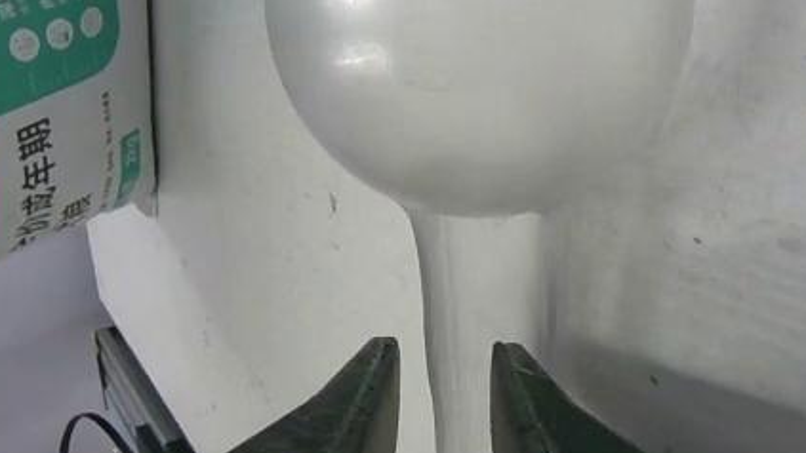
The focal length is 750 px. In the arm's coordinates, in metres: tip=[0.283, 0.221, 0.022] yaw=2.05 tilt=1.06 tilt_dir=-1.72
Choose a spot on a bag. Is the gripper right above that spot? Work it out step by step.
Bag: pixel (4, 96)
Spot straight below the gripper: (518, 338)
Error right in the picture ≈ -0.229 m
Error up in the picture ≈ 0.034 m
Picture right, in the arm's axes = (cos(yaw), sin(yaw)) = (cos(2.05), sin(2.05)) = (-0.461, 0.887)
Picture up, in the arm's axes = (-sin(yaw), cos(yaw)) = (-0.887, -0.461)
Move = error right × picture right + error up × picture up = -0.229 × (-0.461, 0.887) + 0.034 × (-0.887, -0.461) = (0.075, -0.219) m
Target = tip + move = (0.283, 0.221) + (0.075, -0.219) = (0.358, 0.002) m
Distance to move = √(0.075² + (-0.219)²) = 0.231 m
Lined up (within 0.02 m)? 0.231 ≥ 0.02, so no
